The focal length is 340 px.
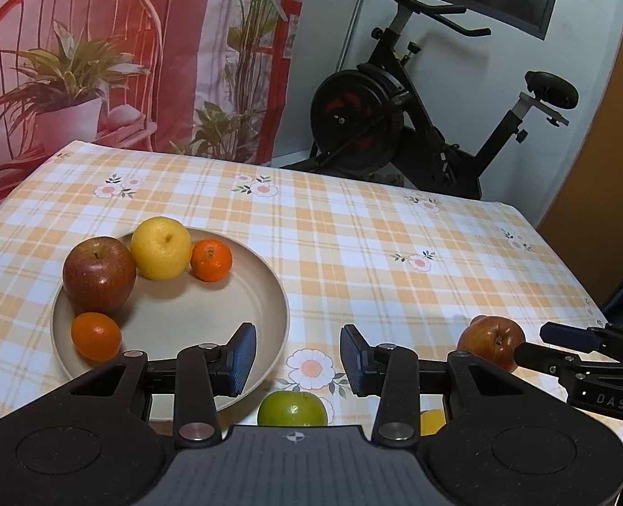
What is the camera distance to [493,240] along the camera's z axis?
498mm

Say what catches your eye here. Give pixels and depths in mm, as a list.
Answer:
- beige plate [253, 289]: 306 mm
- large red apple [491, 341]: 257 mm
- exercise bike [416, 125]: 1230 mm
- green apple [292, 407]: 192 mm
- yellow fruit [160, 248]: 254 mm

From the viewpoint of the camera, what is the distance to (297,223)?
416 mm

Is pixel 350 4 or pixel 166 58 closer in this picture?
pixel 166 58

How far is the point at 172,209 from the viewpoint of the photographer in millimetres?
383

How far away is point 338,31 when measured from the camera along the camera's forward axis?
4.633ft

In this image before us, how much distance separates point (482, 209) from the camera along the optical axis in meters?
0.590

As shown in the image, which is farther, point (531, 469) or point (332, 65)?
point (332, 65)

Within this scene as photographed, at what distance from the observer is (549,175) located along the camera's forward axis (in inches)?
45.59

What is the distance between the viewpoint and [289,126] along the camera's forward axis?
5.158 feet

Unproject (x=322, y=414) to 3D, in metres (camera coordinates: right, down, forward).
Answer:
(0.008, 0.103, 0.199)

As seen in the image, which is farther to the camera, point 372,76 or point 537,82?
point 372,76

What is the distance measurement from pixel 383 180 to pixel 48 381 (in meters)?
1.526

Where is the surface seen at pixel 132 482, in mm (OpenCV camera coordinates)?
(-29, 39, 41)

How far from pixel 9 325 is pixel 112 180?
0.260m

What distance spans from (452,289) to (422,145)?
1012mm

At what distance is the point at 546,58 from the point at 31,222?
1.640 m

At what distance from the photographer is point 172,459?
0.051m
